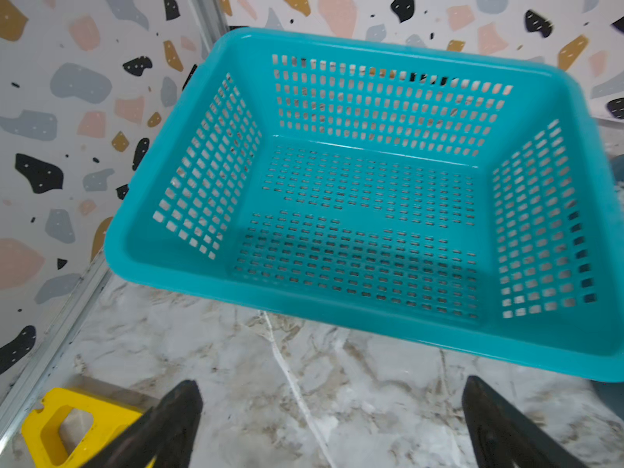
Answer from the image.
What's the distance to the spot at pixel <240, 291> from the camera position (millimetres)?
About 168 mm
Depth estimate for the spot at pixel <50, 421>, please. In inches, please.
About 9.1 in
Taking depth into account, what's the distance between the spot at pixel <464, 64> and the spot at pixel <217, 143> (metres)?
About 0.248 m
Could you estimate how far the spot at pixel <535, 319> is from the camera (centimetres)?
About 19.7 cm
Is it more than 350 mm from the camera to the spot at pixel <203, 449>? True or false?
False
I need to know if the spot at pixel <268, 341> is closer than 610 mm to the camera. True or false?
True
